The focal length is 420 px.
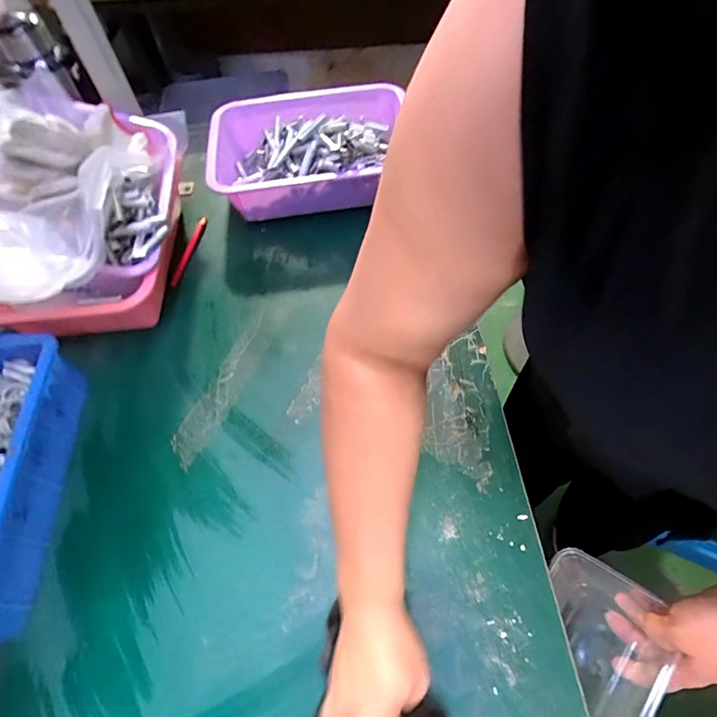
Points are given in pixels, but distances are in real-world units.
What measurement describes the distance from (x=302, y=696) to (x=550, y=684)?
0.668 ft

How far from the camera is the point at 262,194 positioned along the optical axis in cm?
57.8

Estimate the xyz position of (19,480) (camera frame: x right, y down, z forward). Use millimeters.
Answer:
(-316, 114, 395)

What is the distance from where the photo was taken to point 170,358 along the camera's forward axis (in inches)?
20.73

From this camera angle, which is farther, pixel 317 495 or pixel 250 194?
pixel 250 194

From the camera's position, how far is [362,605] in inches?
11.93

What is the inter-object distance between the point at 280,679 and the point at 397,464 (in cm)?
21.3

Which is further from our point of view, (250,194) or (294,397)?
(250,194)

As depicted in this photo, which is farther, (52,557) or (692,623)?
(52,557)

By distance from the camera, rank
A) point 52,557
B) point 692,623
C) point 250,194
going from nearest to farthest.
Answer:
point 692,623, point 52,557, point 250,194

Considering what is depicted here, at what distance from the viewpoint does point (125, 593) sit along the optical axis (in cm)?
39.0

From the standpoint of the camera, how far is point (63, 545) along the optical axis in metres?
0.421

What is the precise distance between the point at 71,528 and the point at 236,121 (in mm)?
616

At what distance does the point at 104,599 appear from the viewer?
1.274 feet

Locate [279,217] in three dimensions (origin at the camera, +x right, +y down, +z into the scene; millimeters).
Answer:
(-118, -210, 646)

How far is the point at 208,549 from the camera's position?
0.406 m

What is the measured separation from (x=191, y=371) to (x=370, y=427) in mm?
291

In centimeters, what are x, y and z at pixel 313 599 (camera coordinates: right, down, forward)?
(-4.1, 22.0, 37.8)

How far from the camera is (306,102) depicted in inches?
26.53

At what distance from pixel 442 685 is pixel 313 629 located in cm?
11.6

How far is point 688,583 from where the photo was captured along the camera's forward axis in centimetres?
98.5

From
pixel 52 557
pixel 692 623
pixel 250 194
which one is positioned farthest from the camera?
pixel 250 194

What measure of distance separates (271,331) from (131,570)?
297mm
